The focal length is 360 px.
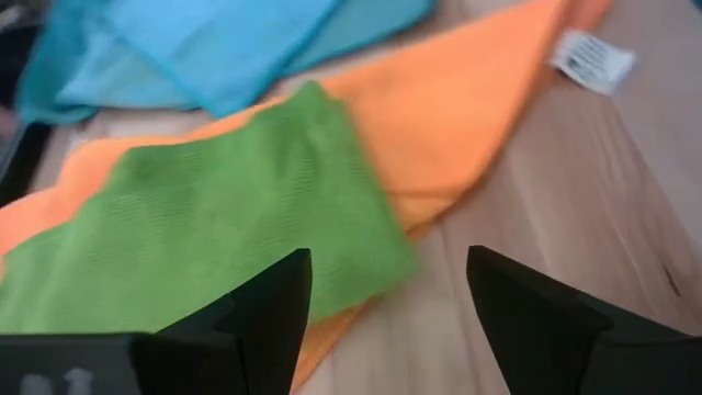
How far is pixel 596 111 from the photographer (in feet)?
0.466

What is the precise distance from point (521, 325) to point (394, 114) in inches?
4.51

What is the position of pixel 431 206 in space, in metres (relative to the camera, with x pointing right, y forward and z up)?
(0.031, 0.143, -0.002)

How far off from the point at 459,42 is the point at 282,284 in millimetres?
144

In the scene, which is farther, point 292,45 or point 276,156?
point 292,45

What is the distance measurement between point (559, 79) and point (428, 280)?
10.5 centimetres

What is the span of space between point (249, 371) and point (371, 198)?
0.089 m

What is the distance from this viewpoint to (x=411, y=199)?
5.82 inches

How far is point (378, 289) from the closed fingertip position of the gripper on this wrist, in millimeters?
23

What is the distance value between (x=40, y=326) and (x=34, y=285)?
0.85 inches

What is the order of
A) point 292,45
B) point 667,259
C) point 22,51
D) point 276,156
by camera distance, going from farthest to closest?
point 22,51
point 292,45
point 276,156
point 667,259

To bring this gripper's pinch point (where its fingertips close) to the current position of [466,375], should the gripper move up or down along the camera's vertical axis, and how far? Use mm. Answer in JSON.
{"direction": "down", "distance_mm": 41}

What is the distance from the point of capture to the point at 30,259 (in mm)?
169

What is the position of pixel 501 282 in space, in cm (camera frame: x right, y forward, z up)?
(3.5, 8.4, -1.9)

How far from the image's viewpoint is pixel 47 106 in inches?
11.75

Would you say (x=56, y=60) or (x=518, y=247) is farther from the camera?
(x=56, y=60)

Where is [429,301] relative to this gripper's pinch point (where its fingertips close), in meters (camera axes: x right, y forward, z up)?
(0.019, 0.026, -0.019)

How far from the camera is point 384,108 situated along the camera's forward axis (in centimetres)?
17.0

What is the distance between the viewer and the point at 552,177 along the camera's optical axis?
138 millimetres

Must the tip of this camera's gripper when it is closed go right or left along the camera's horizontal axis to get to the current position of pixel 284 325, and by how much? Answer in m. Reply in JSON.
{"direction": "left", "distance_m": 0.026}

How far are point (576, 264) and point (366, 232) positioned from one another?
0.074 m

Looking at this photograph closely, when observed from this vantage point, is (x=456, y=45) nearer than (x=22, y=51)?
Yes

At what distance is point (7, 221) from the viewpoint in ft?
0.801

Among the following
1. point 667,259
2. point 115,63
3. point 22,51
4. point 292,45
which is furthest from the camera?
point 22,51

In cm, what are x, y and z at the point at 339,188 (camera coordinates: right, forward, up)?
(-0.6, 14.4, 0.5)

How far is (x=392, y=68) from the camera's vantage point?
17.2 cm

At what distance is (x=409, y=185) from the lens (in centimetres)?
15.0
